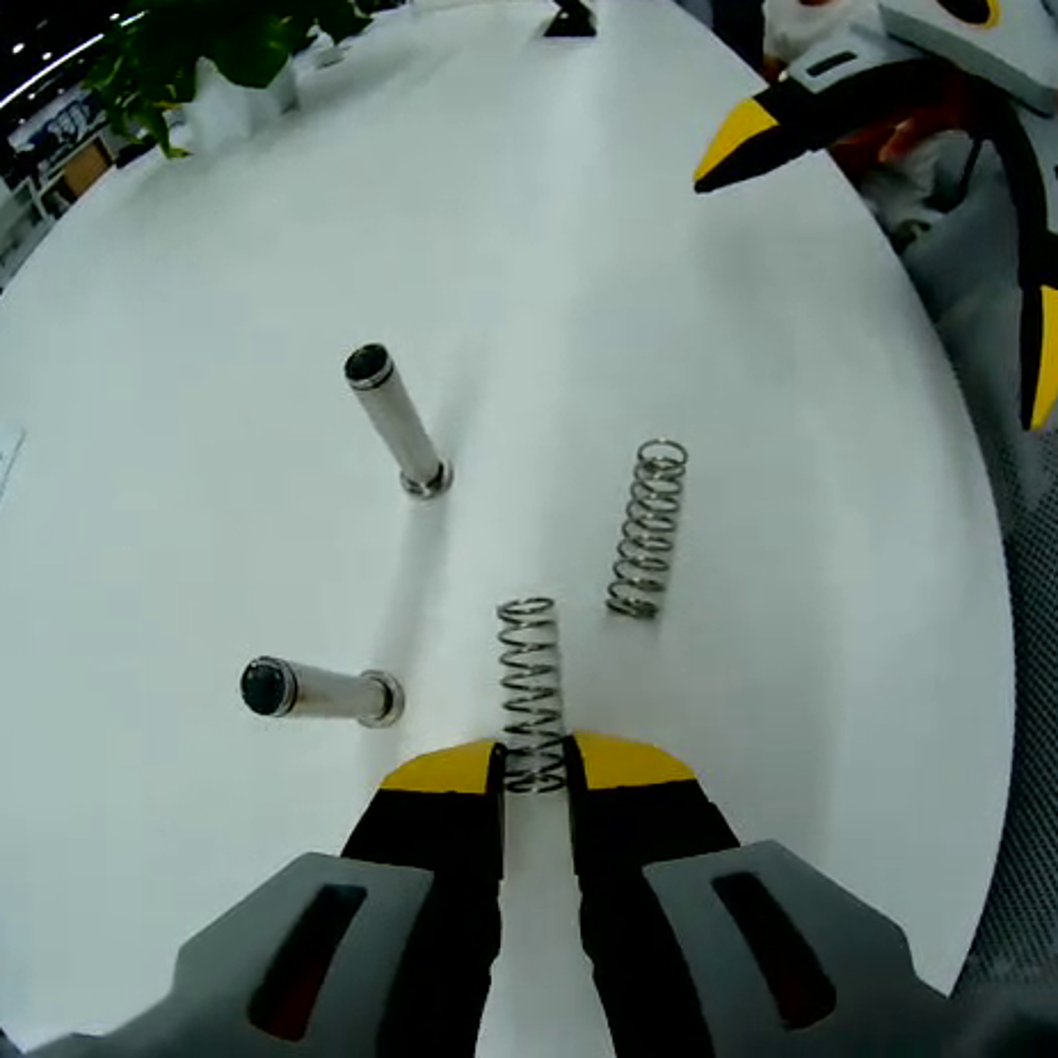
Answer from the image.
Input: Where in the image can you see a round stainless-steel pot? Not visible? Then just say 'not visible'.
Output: not visible
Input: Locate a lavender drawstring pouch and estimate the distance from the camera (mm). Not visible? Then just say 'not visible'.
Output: not visible
